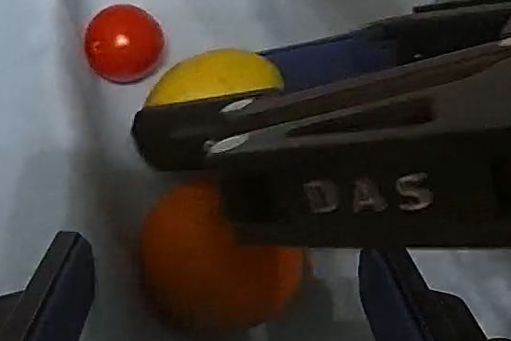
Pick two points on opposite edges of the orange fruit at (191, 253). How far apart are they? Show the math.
Actual size: about 3.9 cm
Edge pixels: (146, 219), (274, 315)
Size in the image = sqrt((274 - 146)^2 + (315 - 219)^2) = 160 px
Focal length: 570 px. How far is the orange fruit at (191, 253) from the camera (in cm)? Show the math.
Depth = focal length * actual size / size in the image = 570 * 3.9 / 160 = 13.9 cm
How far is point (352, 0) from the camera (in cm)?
25.6
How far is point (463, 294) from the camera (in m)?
0.166
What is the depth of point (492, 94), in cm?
7.8
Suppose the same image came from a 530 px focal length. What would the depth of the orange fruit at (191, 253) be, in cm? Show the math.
Depth = focal length * actual size / size in the image = 530 * 3.9 / 160 = 12.9 cm
